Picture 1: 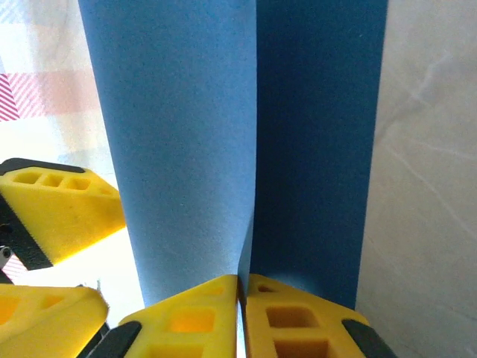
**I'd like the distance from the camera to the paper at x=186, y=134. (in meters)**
0.10 m

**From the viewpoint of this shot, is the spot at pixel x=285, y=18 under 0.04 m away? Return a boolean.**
False

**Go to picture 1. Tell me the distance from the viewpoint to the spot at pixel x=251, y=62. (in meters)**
0.08 m

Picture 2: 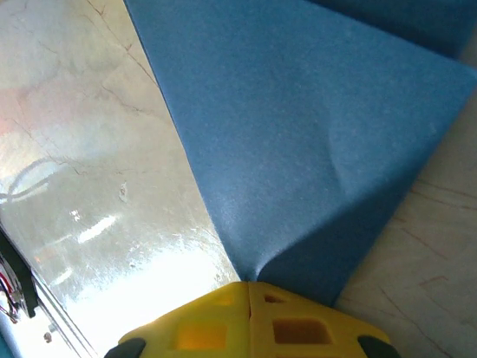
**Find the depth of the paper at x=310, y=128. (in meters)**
0.06 m

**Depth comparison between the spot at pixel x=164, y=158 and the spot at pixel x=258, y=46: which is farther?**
The spot at pixel x=164, y=158

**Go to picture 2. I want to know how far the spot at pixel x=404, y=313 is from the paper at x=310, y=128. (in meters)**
0.04 m

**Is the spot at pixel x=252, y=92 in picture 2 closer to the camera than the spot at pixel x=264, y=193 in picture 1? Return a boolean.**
True

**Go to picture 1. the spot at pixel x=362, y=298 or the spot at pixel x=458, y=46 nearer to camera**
The spot at pixel x=458, y=46

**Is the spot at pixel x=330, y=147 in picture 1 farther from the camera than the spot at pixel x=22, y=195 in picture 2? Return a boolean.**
False

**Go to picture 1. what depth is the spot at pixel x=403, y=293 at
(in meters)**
0.07 m

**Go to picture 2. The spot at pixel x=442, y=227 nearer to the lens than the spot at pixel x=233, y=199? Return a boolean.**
True

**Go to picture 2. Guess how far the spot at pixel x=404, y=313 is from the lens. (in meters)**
0.06 m

